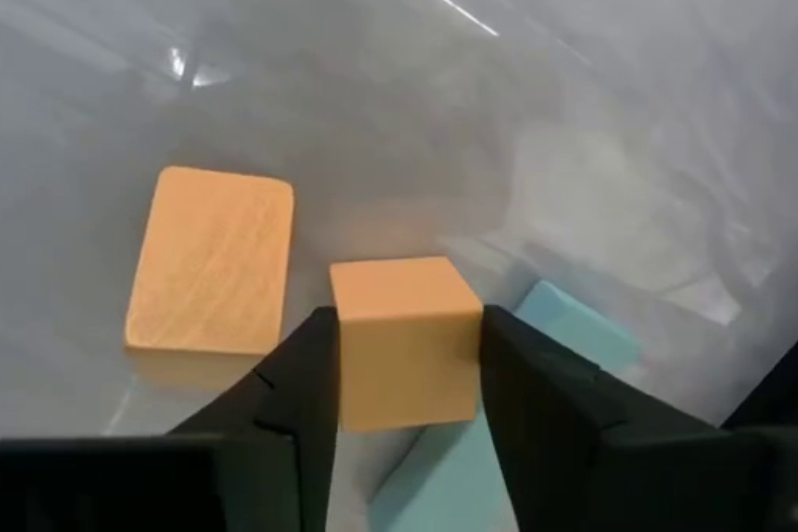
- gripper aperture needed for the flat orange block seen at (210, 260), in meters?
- ~0.029 meters
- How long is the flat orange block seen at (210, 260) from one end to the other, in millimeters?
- ~46 millimeters
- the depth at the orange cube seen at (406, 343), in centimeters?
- ~9.9 centimeters
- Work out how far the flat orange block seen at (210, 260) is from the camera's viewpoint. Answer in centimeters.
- ~10.2 centimeters
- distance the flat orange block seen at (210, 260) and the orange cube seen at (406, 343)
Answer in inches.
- ~1.7 inches
